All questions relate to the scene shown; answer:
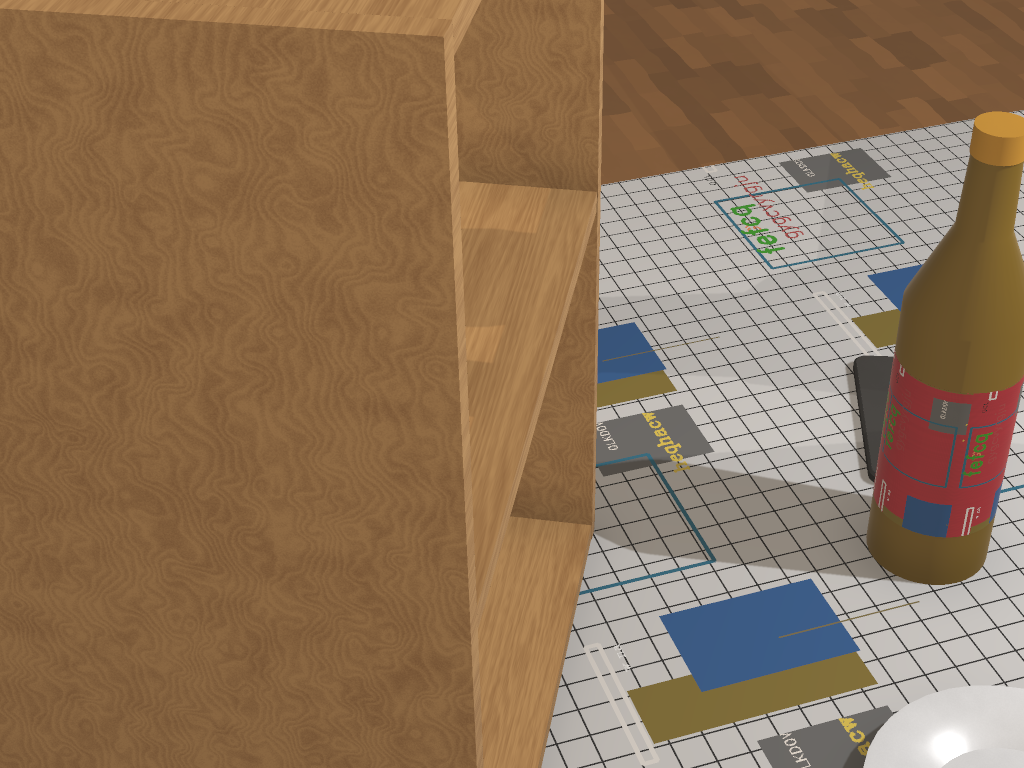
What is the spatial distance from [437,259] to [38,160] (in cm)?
13.5

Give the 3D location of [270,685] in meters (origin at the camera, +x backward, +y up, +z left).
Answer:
(-0.659, -0.124, 0.099)

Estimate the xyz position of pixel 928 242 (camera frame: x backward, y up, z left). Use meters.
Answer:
(-1.332, 0.117, -0.346)

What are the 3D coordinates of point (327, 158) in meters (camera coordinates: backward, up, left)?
(-0.504, 0.071, 0.058)

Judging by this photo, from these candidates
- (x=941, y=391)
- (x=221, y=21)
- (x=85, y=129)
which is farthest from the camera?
(x=941, y=391)

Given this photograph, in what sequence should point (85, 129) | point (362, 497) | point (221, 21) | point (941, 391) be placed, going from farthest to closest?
point (941, 391) → point (362, 497) → point (85, 129) → point (221, 21)

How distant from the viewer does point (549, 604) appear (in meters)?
0.980

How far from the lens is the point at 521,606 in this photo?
0.979m

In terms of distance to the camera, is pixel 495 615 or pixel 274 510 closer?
pixel 274 510

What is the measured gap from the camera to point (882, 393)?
3.781 feet

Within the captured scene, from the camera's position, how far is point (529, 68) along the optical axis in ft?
2.803

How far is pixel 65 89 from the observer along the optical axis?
1.664 feet

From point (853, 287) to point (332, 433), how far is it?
2.589ft

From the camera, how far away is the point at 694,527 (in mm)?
1053

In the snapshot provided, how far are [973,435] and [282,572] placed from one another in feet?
1.571

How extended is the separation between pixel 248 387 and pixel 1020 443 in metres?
0.711

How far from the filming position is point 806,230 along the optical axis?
1.351 meters

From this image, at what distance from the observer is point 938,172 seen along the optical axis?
142.6 centimetres

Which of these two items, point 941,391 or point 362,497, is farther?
point 941,391

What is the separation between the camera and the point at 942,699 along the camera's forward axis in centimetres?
90.9

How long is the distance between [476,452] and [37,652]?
0.204m

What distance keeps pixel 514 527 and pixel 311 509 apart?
45.1 cm
